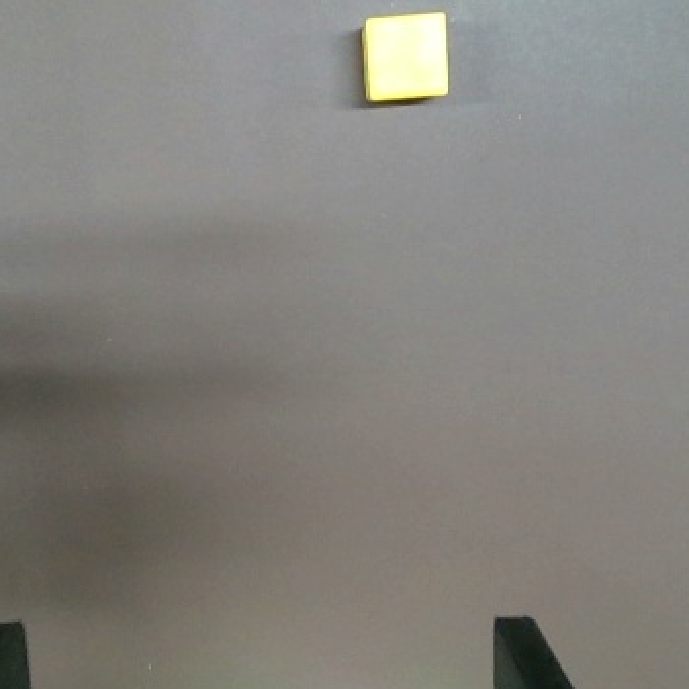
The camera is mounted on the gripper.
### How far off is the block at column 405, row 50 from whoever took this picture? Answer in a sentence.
Seen from the camera, the block at column 405, row 50 lies at a depth of 502mm.

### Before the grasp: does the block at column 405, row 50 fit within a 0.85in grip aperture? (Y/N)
N

